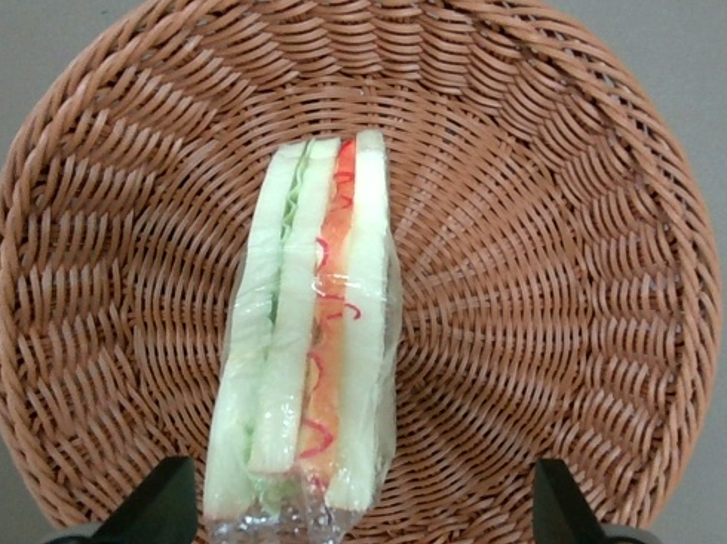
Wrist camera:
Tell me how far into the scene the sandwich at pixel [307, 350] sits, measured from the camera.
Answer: 17.5cm
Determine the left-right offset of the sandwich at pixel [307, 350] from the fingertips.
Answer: left: 1.9cm
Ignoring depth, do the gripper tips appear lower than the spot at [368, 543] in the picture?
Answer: no
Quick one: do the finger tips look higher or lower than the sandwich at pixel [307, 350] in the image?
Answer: lower
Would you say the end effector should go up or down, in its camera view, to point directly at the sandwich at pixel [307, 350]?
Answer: up
